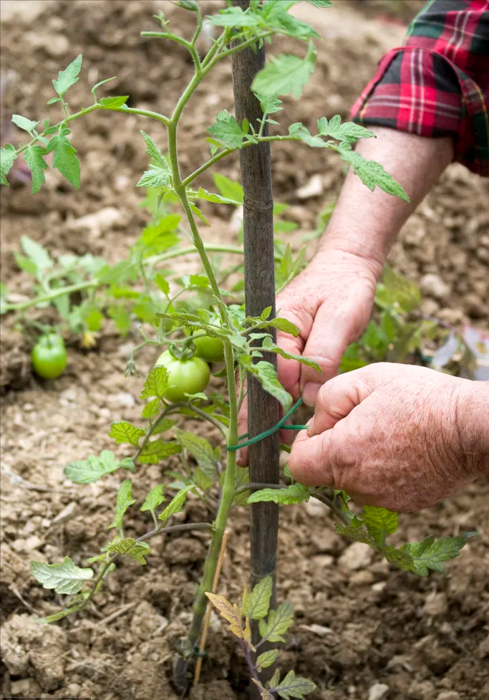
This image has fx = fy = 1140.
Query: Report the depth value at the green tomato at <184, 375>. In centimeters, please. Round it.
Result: 74 centimeters
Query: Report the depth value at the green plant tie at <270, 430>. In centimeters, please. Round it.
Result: 71 centimeters
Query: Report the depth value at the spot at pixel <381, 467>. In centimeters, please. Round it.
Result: 68 centimeters
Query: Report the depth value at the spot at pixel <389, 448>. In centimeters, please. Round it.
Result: 68 centimeters
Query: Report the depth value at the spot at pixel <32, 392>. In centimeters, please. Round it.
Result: 97 centimeters
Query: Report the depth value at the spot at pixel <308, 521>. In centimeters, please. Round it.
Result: 92 centimeters
